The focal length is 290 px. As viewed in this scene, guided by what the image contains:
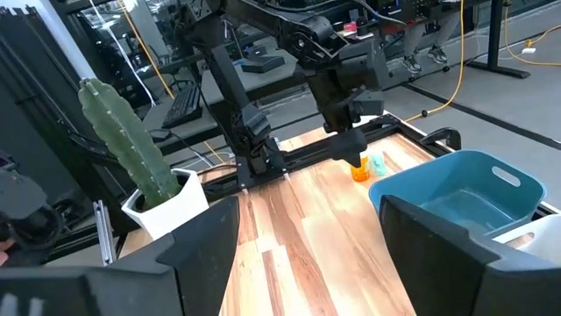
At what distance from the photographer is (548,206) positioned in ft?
1.311

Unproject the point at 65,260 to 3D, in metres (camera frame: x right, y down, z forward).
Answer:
(-0.528, 0.244, 0.671)

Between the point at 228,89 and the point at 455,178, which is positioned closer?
the point at 455,178

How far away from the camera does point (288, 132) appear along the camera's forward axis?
9.475 feet

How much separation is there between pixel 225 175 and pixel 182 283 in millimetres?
701

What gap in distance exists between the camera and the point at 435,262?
0.073 metres

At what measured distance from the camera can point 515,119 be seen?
2.080 m

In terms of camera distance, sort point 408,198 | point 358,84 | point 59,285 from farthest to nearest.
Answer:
point 408,198
point 358,84
point 59,285

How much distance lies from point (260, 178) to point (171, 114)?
66.9cm

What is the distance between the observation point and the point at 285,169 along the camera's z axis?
69.6cm

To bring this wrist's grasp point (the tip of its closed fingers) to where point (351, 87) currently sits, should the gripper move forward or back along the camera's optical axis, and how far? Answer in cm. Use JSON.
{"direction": "forward", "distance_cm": 34.4}

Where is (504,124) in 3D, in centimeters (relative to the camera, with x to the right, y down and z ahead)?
(160.5, -24.8, 206.7)

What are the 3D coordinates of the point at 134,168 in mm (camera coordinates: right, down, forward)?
(-261, 17, 486)

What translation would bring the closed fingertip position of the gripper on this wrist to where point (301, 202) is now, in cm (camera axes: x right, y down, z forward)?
(2.3, 7.6, 49.6)

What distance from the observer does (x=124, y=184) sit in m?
0.648

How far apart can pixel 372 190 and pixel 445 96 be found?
2.714 meters

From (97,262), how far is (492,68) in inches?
141.81

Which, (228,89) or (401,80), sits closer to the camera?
(228,89)

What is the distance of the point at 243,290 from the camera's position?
0.458 m

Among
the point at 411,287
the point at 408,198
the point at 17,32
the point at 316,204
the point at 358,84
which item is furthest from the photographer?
the point at 17,32

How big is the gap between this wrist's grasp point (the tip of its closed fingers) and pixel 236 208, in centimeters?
2.9

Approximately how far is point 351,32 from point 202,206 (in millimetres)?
2321

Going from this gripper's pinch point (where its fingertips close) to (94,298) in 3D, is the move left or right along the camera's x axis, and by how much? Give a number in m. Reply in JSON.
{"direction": "left", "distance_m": 0.036}

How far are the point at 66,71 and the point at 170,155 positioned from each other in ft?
8.034

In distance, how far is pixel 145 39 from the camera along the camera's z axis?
3.270 metres

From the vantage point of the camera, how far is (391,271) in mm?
414
